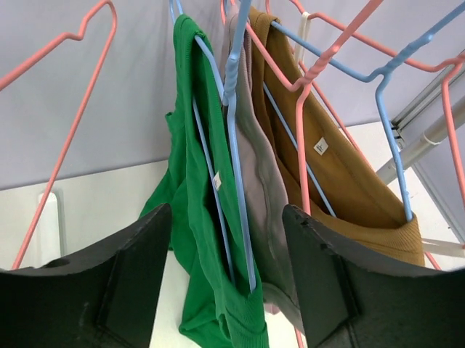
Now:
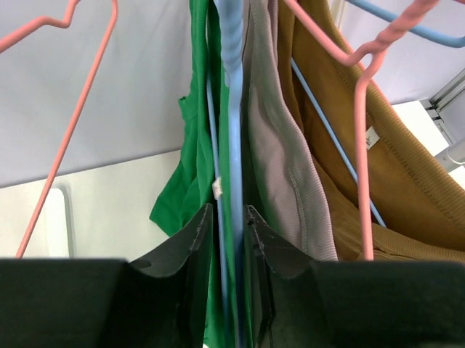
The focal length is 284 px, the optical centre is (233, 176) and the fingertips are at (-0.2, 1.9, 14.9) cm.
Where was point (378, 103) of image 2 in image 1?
[325, 119]
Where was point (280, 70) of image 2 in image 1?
[253, 93]
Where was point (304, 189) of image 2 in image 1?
[270, 185]
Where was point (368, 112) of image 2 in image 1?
[319, 126]
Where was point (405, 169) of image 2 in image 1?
[346, 169]
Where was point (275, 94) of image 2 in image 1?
[248, 111]
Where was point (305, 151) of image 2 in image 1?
[271, 155]
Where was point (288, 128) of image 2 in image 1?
[258, 137]
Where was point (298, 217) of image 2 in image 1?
[265, 207]
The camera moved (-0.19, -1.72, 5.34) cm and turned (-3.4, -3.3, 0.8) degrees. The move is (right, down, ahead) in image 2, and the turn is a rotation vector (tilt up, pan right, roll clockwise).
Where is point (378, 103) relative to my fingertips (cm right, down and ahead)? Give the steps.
Match in image 1: (325, 119)
Lens distortion: small
With the camera's turn undone = (325, 119) rotated by (3.4, 3.3, -0.8) degrees = (344, 98)
Disparity in x = 344 - 378 = -34 px
Pixels from centre = 344 - 233 = 111 px
Depth = (focal length * move right - pixels from centre * move ahead) / disparity = (284 * (-0.19) - 111 * 5.34) / (-34) = (-53.96 - 592.74) / (-34) = -646.7 / (-34) = 19.0 cm
Right of the camera: about 9.8 cm
Down from the camera: about -5.0 cm
From the fingertips = (right, down, depth) - fingertips = (9.8, -5.0, 19.0) - (-0.2, 1.9, 14.9) = (10.0, -6.9, 4.1) cm
Would closing now pinch that exact spot? no
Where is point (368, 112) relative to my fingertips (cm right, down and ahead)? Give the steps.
Match in image 1: (319, 126)
Lens distortion: small
With the camera's turn undone = (319, 126) rotated by (3.4, 3.3, -0.8) degrees = (338, 106)
Disparity in x = 338 - 368 = -30 px
Pixels from centre = 338 - 233 = 105 px
Depth = (focal length * move right - pixels from centre * move ahead) / disparity = (284 * (-0.19) - 105 * 5.34) / (-30) = (-53.96 - 560.7) / (-30) = -614.66 / (-30) = 20.5 cm
Right of the camera = (x - centre x) * depth / focal length = (368 - 233) * 20.5 / 284 = 9.7 cm
Down from the camera = (y - centre y) * depth / focal length = (112 - 176) * 20.5 / 284 = -4.6 cm
From the fingertips = (right, down, depth) - fingertips = (9.7, -4.6, 20.5) - (-0.2, 1.9, 14.9) = (9.9, -6.5, 5.6) cm
Would closing now pinch that exact spot? no
